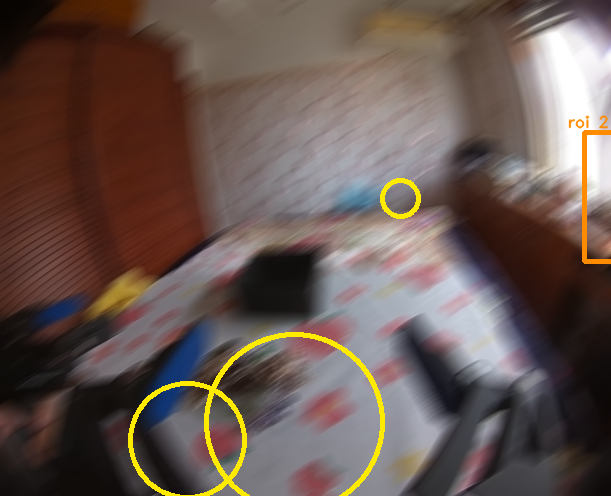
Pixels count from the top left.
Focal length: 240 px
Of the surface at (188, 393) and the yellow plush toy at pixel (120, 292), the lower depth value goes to the surface at (188, 393).
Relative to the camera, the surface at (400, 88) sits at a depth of five feet.
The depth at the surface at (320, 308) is one foot.
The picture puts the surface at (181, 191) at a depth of four feet.
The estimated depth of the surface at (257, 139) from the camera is seven feet.
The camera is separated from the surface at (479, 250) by five feet.
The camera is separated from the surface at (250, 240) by four feet.
